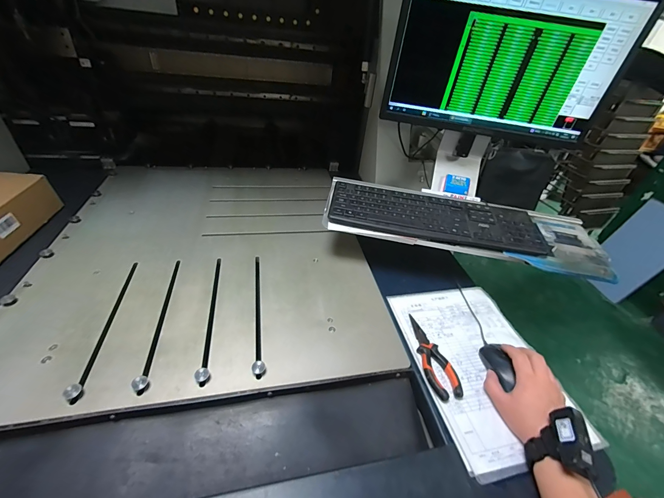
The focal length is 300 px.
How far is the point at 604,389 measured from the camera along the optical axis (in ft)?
4.826

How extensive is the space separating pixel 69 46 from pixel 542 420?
1.385 m

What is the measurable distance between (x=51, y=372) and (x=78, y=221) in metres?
0.402

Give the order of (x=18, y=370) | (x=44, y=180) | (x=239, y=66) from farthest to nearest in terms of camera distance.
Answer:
(x=239, y=66) > (x=44, y=180) > (x=18, y=370)

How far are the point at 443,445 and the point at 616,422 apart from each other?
155.2 centimetres

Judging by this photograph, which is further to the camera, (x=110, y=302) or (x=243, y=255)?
(x=243, y=255)

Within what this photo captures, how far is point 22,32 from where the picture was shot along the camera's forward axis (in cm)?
75.4

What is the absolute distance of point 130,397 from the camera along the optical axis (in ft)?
1.300

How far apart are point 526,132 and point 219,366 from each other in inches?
29.51

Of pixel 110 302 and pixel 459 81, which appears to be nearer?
pixel 110 302

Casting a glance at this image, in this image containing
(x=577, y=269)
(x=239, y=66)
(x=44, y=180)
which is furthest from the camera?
(x=239, y=66)

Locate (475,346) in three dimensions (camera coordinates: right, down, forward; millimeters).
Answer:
(258, 175, 531)

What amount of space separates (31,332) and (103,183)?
1.722 ft

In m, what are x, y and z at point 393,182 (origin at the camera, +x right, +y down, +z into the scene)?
(0.194, -0.211, 0.943)

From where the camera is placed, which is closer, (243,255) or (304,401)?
(304,401)

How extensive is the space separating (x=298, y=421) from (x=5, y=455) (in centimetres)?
35.1

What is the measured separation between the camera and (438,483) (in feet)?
1.216

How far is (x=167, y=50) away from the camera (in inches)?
39.69

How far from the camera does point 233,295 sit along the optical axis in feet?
1.820

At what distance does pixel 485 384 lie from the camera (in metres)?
0.465

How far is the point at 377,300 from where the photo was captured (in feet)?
1.890

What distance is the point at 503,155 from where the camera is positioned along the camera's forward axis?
2186 mm

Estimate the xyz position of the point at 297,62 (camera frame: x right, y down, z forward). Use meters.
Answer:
(-0.127, -0.694, 1.107)
